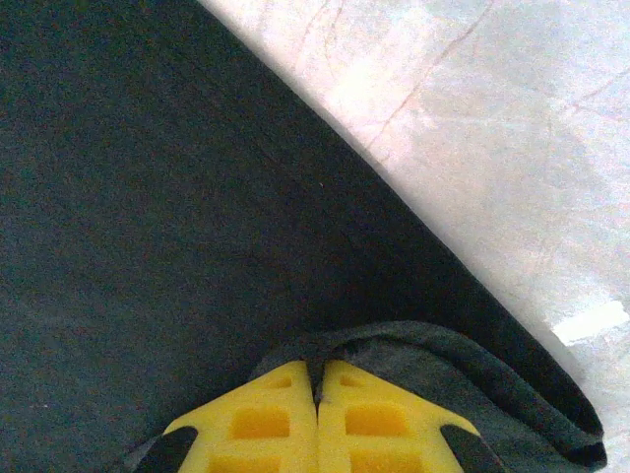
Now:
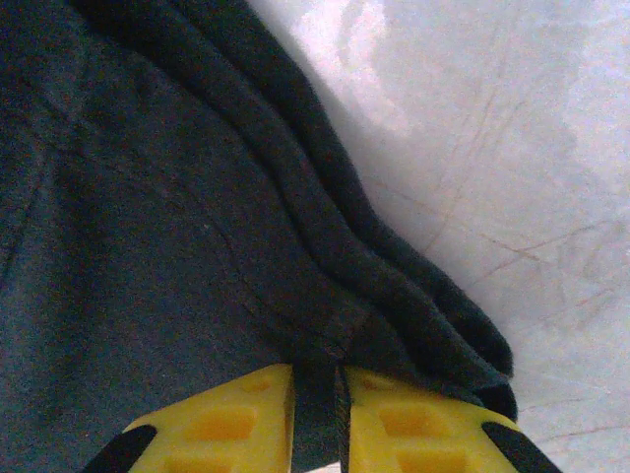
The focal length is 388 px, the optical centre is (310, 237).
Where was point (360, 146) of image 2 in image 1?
[472, 264]
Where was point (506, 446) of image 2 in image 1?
on the gripper
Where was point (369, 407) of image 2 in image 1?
on the gripper
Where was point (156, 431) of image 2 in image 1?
on the gripper
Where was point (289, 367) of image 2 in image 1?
on the gripper
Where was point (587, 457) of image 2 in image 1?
out of view
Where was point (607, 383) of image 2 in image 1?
out of view
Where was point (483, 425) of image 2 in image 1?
on the gripper
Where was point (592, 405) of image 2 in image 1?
out of view
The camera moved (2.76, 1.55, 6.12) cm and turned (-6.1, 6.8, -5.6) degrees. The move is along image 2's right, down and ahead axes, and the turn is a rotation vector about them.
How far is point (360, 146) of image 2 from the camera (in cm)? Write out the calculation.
Same point in image 1: (472, 264)
Lens distortion: small
With the camera's turn undone = (472, 264) rotated by (6.1, -6.8, 5.6) degrees = (419, 235)
Shift in y = 235 - 146 = 89 px
Pixels from centre = 235 - 237 = -2 px
Depth = (focal length * move down - pixels from centre * move ahead) / shift = (388 * 1.55 - (-2) * 6.12) / 89 = (601.4 - (-12.24)) / 89 = 613.64 / 89 = 6.9 cm
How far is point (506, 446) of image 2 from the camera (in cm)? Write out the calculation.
Same point in image 1: it moves with the camera, so can't triangulate
Depth by eye ~ 5.6 cm
